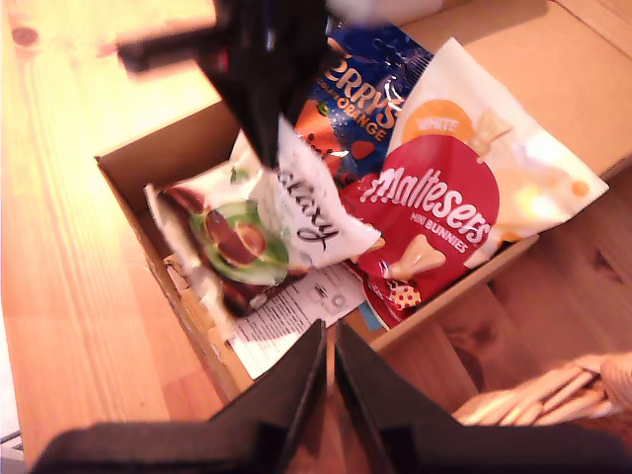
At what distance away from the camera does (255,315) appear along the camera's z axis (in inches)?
12.18

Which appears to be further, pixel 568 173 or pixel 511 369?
pixel 511 369

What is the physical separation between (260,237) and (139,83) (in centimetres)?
22.2

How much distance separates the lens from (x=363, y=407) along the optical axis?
8.4cm

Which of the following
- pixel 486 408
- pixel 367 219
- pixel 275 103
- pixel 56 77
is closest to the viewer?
pixel 486 408

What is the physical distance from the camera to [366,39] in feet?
1.075

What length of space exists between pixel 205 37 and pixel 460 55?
15.9 cm

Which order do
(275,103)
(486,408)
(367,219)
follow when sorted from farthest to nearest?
1. (367,219)
2. (275,103)
3. (486,408)

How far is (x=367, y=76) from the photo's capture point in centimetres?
32.0

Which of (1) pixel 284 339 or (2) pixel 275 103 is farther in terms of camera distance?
(1) pixel 284 339

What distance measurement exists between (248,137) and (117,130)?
18.3 cm

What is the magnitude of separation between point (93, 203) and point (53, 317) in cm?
9.2

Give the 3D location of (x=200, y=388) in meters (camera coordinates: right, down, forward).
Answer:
(-0.079, 0.097, 0.292)

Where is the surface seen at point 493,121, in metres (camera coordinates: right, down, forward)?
(0.104, -0.072, 0.273)

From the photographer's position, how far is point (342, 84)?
32.3 cm

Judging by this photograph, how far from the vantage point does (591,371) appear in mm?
180

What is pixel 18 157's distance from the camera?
37.2cm

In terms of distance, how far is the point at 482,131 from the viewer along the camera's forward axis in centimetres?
27.5

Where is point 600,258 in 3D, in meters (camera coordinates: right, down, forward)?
(0.207, 0.014, 0.334)

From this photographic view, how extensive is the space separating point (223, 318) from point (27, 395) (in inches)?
5.22

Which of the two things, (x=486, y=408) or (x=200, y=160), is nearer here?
(x=486, y=408)

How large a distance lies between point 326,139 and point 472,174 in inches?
4.21

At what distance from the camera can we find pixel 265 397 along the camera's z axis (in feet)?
0.283
